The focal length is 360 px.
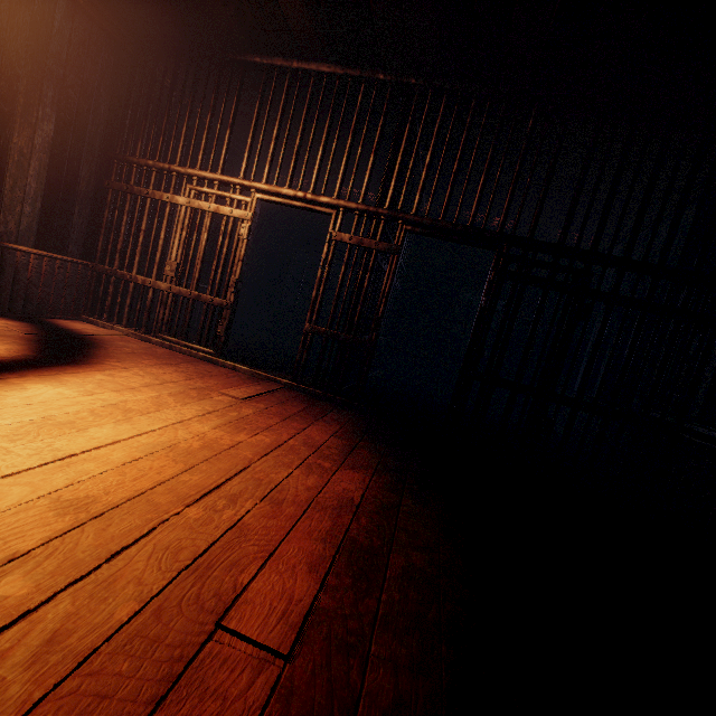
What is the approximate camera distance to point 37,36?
3957 mm

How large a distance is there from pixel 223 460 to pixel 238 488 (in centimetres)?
34

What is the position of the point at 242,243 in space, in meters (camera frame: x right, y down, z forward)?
(-1.52, -1.51, 4.71)

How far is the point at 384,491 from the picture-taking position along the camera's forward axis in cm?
244

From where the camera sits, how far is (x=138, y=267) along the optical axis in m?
5.12

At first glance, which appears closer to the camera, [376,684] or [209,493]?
[376,684]

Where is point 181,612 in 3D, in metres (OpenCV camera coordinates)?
(-0.58, 0.84, 1.18)

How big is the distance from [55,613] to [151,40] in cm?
653

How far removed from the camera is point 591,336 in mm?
6809

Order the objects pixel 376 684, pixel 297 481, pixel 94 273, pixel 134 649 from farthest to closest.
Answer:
pixel 94 273
pixel 297 481
pixel 376 684
pixel 134 649

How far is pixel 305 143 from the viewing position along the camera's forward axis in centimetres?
661

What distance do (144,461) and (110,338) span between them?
3464 mm

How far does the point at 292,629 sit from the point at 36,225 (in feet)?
18.4

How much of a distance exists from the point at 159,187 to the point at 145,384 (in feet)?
14.2

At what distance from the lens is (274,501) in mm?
1961

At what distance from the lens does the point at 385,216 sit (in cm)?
429

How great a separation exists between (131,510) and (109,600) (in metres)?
0.49

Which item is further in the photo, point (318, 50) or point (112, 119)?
point (112, 119)

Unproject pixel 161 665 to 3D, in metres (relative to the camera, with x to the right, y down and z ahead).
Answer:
(-0.55, 0.86, 1.00)

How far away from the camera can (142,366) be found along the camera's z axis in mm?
3824

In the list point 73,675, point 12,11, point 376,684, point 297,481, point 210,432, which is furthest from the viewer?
point 12,11

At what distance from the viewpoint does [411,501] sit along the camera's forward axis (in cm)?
240

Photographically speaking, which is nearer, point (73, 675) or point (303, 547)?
point (73, 675)
